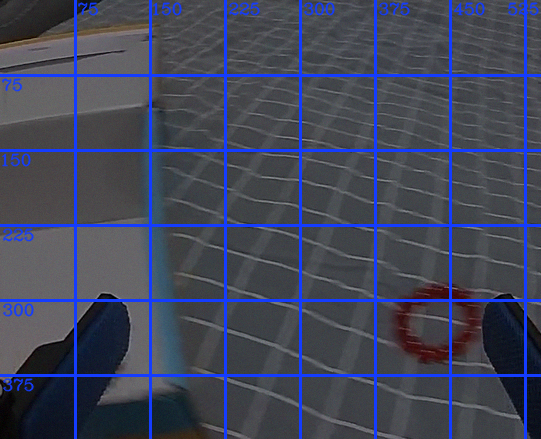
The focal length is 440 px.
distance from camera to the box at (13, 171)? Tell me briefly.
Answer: Roughly 33.8 cm.
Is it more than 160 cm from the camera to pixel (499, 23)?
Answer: No.
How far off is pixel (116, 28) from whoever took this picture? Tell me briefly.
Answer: Close to 51.5 cm.
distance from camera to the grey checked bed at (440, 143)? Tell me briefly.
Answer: 50.7 cm.
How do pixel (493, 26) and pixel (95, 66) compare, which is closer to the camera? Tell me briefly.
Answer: The nearer one is pixel (95, 66).
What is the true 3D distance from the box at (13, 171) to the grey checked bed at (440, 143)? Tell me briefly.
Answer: Estimated: 47.1 cm.
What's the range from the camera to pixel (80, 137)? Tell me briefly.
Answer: That's 33.4 cm.
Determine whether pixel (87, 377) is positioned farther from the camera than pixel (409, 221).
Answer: No.
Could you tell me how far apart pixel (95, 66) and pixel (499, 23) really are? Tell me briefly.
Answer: Roughly 79.0 cm in a straight line.
